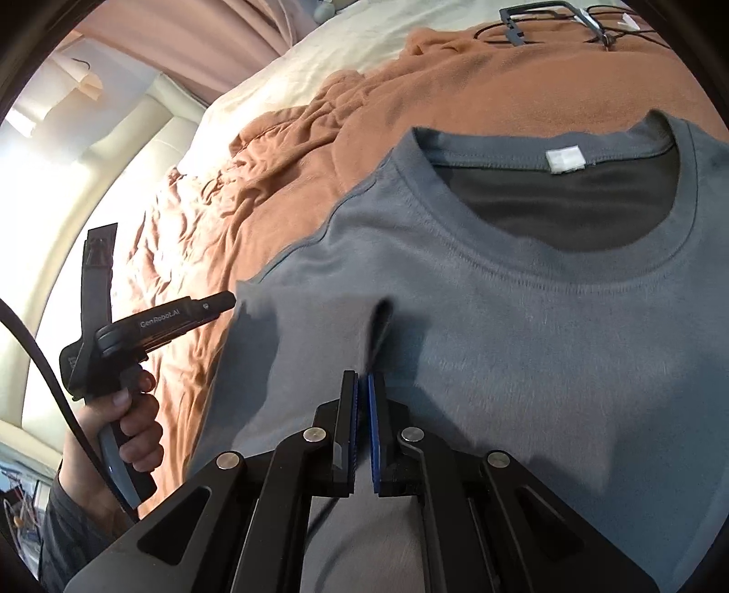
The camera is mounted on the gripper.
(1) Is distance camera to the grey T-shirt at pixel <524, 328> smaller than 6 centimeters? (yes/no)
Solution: No.
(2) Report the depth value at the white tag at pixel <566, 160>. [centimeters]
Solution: 11.7
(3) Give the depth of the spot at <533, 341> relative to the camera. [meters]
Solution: 0.101
